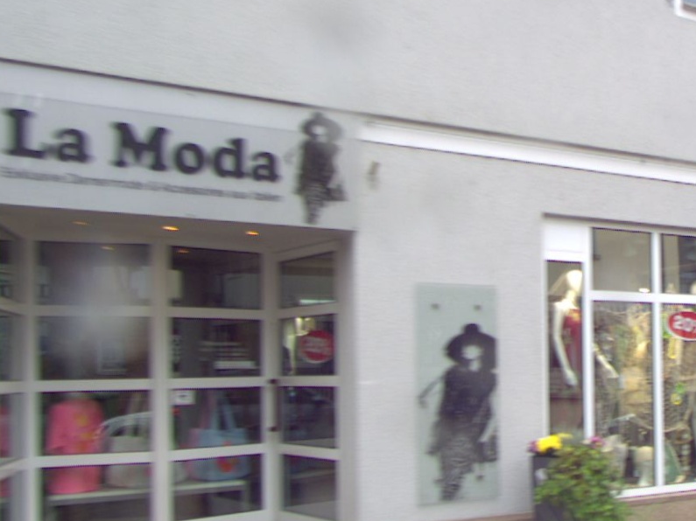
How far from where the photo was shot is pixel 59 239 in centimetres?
670

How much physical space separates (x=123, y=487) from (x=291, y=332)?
1.67 metres

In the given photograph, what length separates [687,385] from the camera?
7.26 meters

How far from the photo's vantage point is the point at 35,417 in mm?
6885

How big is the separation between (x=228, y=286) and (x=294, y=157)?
8515 mm

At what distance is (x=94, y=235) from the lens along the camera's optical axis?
6.76m

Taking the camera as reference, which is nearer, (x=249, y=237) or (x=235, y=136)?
(x=235, y=136)

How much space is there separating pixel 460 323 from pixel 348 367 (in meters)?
0.84

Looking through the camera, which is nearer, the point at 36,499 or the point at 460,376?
the point at 460,376

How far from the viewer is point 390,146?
6105 mm

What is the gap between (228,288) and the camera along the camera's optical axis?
14.2m

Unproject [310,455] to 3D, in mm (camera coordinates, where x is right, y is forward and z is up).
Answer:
(-276, 6685, -1421)

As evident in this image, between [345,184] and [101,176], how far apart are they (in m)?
1.45

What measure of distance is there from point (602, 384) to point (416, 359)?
7.67 feet

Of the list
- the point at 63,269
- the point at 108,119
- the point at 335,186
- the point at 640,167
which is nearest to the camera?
the point at 108,119

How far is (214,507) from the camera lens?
8.30 metres

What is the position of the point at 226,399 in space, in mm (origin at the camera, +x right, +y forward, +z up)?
(-1154, 8819, -1310)

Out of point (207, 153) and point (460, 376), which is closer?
point (207, 153)

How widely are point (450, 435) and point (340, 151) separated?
6.56 ft

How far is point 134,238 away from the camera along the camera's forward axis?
22.3 feet

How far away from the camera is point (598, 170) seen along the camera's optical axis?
22.0 ft

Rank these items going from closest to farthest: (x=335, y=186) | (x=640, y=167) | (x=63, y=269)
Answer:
1. (x=335, y=186)
2. (x=640, y=167)
3. (x=63, y=269)

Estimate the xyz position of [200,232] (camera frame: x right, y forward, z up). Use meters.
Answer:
(-1.03, 6.71, 0.18)
